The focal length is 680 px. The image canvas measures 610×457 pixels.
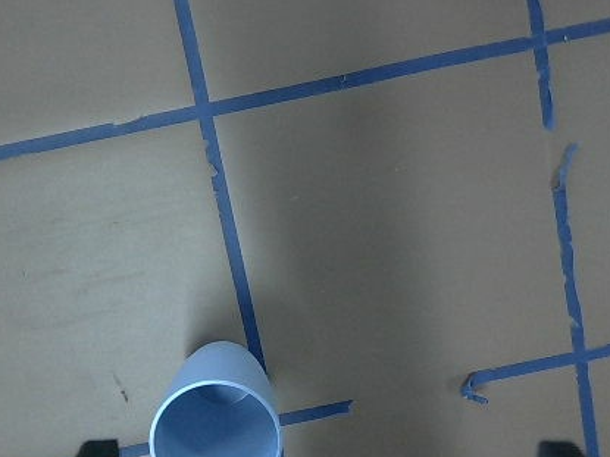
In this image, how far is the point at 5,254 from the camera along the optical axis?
0.477 metres

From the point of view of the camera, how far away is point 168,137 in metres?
0.472

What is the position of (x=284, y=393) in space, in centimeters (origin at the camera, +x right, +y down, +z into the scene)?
(-1.6, 12.3, 51.4)

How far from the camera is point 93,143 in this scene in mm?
468

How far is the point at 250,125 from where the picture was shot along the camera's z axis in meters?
0.476

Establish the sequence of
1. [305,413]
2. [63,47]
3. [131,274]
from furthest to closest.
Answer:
[305,413]
[131,274]
[63,47]

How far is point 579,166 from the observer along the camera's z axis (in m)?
0.502

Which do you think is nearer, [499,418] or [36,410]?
[36,410]

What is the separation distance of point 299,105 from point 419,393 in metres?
0.234

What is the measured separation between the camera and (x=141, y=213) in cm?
48.0

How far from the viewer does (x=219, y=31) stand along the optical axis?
46.2 cm

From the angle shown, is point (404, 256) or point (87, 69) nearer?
point (87, 69)

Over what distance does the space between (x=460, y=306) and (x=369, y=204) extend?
0.339 ft

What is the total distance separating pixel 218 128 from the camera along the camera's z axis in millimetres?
474

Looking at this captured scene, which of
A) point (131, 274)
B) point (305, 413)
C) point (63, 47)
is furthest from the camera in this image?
point (305, 413)

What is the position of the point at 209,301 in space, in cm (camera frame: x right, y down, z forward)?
(-7.0, 5.4, 49.6)

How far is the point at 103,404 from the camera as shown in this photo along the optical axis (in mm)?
504

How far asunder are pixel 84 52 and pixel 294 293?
22.5cm

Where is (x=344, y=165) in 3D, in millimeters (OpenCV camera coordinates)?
(28, -45, 486)

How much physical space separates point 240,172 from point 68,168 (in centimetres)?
12.1

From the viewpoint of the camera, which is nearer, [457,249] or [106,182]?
[106,182]

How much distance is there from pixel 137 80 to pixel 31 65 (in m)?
0.072

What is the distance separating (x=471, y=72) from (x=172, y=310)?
0.272m
